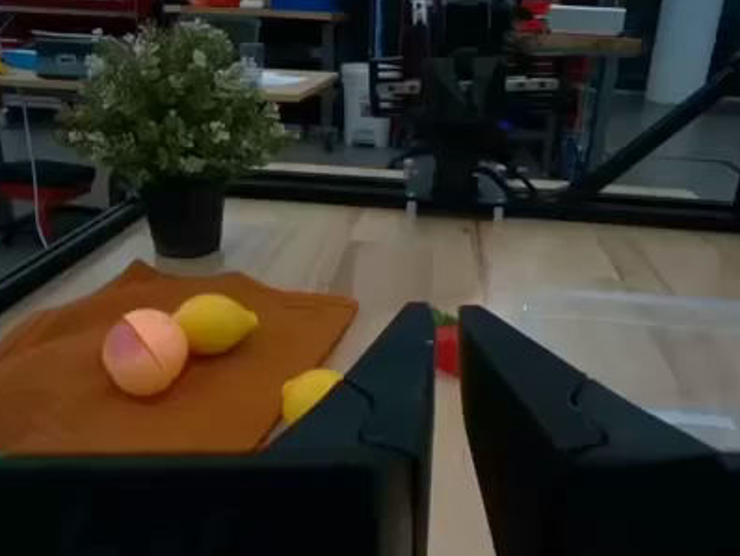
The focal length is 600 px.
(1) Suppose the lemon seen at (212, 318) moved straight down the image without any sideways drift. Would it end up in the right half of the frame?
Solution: no
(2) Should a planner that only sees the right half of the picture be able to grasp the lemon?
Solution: no
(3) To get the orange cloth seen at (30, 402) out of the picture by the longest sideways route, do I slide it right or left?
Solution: right
